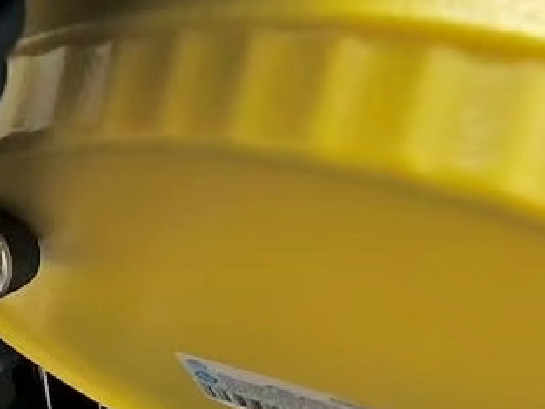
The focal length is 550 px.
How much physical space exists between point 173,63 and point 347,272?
45 millimetres

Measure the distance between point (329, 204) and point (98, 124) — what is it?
3.2 cm

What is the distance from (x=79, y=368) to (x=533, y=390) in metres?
0.115

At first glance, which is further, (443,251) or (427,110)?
(443,251)

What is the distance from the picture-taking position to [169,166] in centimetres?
7.4

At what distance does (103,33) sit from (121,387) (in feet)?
0.430

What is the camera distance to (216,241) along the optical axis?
0.301ft

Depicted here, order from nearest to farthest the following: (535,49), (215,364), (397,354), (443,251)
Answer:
(535,49) → (443,251) → (397,354) → (215,364)

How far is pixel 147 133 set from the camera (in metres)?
0.068

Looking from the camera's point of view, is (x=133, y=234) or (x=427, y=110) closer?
(x=427, y=110)

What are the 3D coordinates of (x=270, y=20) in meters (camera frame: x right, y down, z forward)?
(0.000, -0.021, 0.062)

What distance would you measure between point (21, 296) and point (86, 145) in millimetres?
77

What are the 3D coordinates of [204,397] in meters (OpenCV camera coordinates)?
(-0.020, 0.056, 0.162)

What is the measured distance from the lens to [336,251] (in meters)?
0.087

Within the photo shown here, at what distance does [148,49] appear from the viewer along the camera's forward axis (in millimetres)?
67

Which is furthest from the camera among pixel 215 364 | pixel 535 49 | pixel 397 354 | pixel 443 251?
pixel 215 364

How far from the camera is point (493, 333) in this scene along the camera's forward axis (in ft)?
0.330

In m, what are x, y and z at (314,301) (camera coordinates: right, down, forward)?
(0.007, 0.017, 0.104)

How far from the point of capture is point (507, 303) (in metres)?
0.092

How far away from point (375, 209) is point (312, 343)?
0.054m

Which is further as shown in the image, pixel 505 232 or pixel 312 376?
pixel 312 376

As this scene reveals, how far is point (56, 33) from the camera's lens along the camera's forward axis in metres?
0.070

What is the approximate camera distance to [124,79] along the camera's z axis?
2.71 inches
